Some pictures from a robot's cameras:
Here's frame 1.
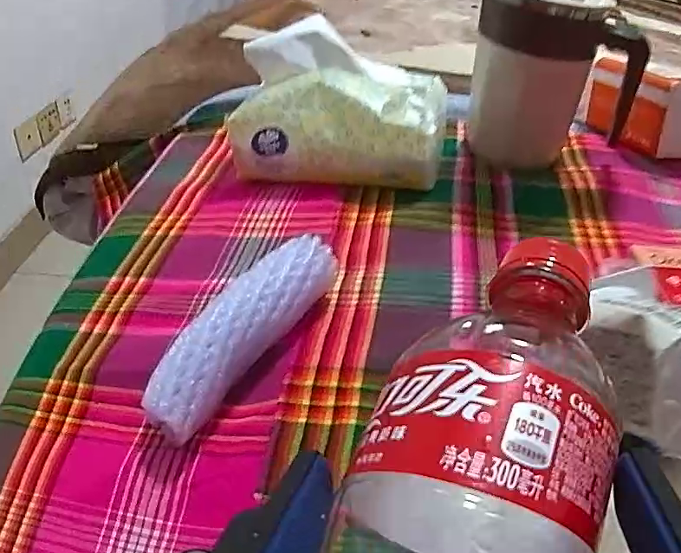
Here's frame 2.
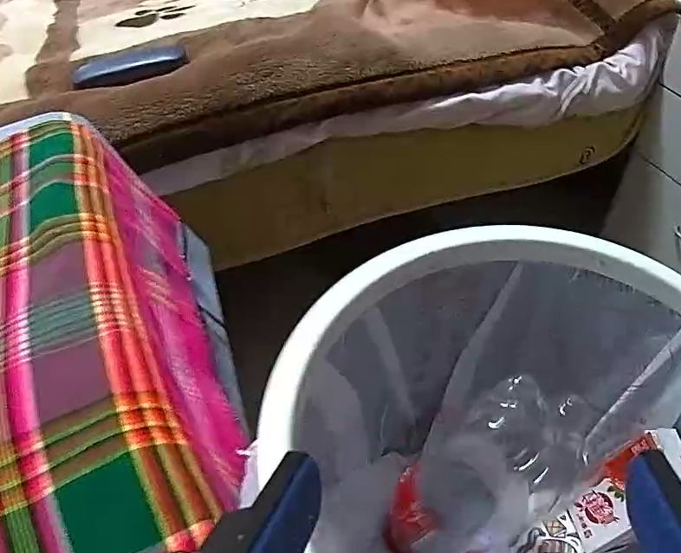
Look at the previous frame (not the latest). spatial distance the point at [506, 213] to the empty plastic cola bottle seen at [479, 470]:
9.9 inches
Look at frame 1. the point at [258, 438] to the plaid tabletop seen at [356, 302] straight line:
3.4 inches
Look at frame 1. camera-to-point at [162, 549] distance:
6.7 inches
